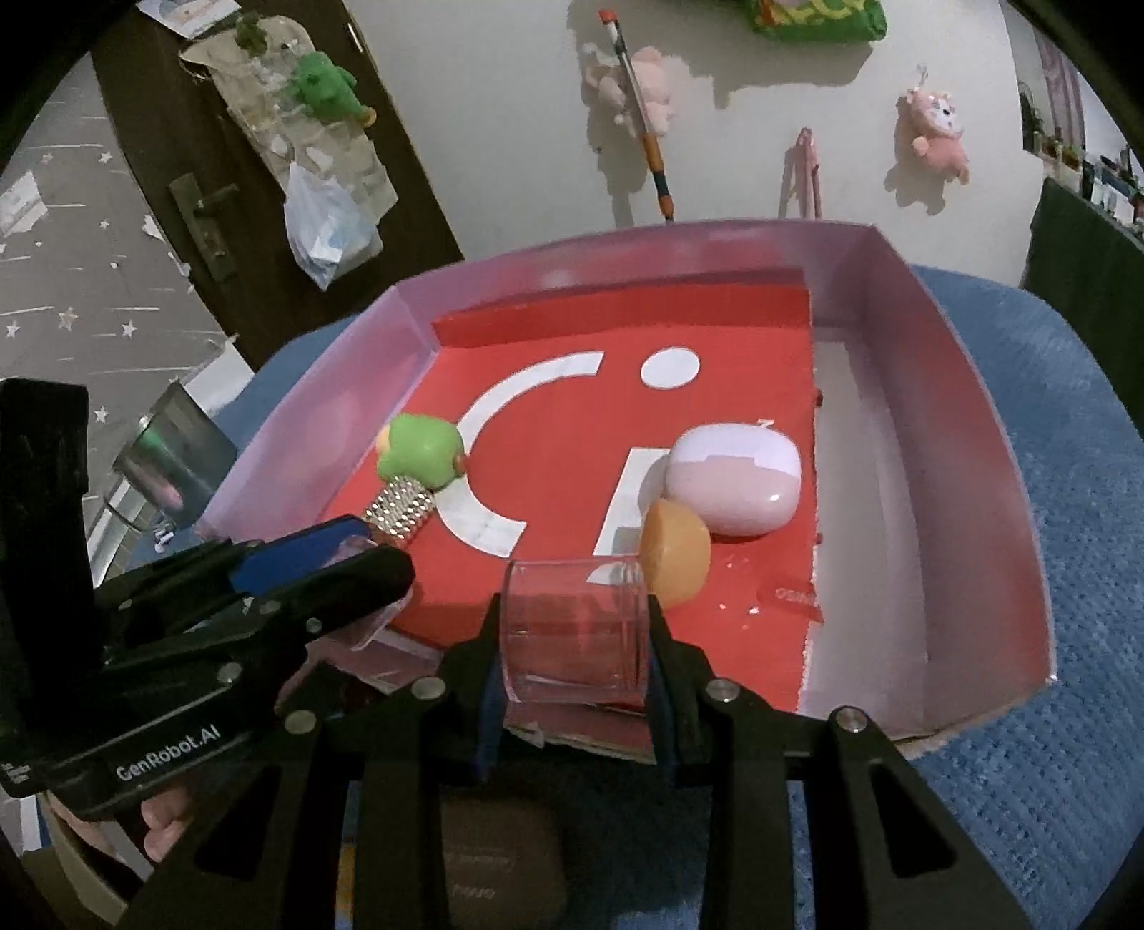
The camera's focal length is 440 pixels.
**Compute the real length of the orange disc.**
33 millimeters.

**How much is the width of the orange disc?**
22 millimeters.

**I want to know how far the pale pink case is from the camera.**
140 millimeters.

